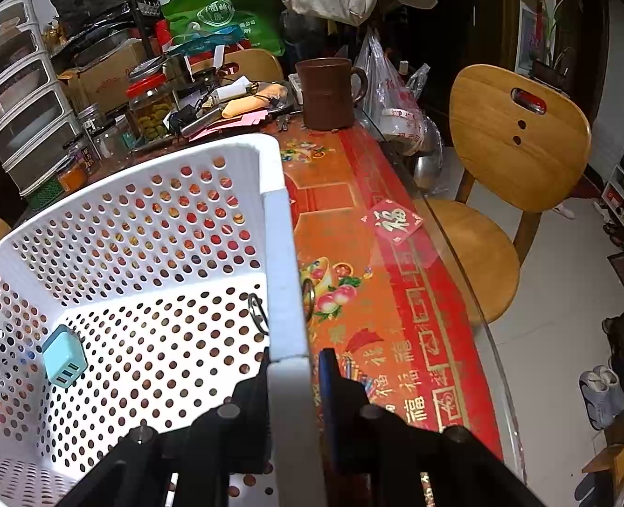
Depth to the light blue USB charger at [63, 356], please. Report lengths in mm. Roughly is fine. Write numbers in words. one hundred sixty-nine millimetres
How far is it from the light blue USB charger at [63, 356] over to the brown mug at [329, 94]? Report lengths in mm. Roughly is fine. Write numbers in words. four hundred eighty-one millimetres
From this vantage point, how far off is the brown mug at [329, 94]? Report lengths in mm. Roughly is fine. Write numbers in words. four hundred five millimetres
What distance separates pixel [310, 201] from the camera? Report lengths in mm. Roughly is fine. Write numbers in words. three hundred twenty-two millimetres
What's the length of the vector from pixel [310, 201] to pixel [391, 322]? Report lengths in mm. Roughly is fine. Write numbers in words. one hundred sixty-nine millimetres
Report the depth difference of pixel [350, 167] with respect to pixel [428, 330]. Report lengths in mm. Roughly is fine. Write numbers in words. one hundred fifty-nine millimetres
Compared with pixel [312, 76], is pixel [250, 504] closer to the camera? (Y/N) Y
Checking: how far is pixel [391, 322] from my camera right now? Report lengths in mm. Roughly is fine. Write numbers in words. two hundred twelve millimetres
